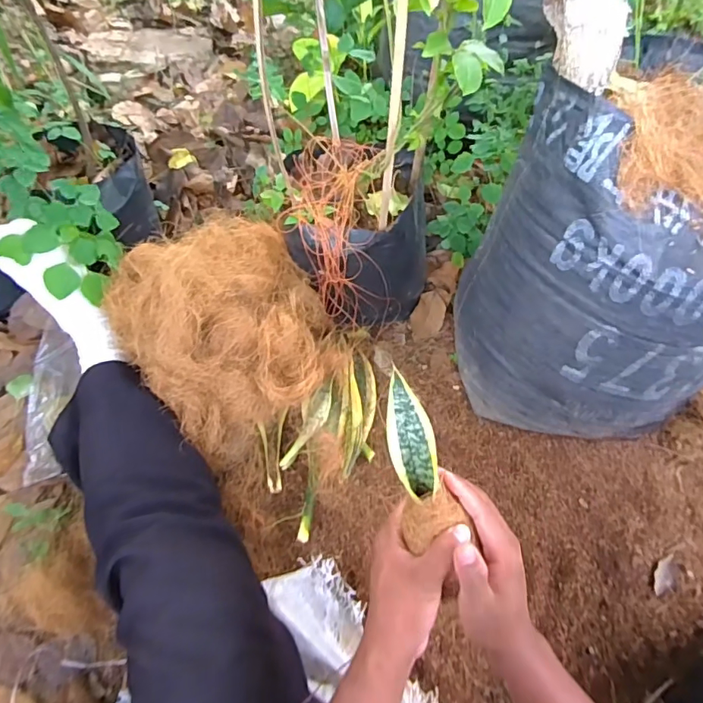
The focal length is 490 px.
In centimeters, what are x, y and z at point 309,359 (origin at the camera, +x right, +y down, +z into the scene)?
(-5.7, 1.0, 66.9)

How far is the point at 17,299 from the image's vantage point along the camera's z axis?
76.7 centimetres

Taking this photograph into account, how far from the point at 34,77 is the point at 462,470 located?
123.2cm

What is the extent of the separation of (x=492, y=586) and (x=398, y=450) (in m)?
0.132

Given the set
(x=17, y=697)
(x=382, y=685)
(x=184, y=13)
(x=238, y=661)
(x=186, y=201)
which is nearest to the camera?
(x=382, y=685)

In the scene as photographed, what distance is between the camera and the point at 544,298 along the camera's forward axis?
0.585 m

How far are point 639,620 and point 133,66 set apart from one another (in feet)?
4.565

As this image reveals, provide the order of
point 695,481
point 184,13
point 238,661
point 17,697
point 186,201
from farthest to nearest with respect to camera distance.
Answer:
point 184,13 > point 186,201 > point 695,481 > point 17,697 > point 238,661

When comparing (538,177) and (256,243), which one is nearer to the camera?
(538,177)

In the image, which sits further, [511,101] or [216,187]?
[216,187]

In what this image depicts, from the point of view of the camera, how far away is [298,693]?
0.482m

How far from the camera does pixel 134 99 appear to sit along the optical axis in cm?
105.9

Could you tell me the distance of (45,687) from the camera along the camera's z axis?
550 mm

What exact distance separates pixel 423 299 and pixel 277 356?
0.316 m

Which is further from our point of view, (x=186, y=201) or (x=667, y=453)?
(x=186, y=201)

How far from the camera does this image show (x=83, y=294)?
2.257 feet

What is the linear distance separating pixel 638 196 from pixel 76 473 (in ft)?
2.370

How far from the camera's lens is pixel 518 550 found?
15.88 inches

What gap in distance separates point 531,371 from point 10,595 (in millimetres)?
691

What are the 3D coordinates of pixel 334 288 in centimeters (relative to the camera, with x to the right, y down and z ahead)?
(-2.5, -9.2, 71.1)

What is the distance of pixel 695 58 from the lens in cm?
63.7

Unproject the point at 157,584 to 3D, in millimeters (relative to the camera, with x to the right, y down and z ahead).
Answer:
(-188, 226, 471)

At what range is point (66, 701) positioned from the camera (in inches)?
21.35
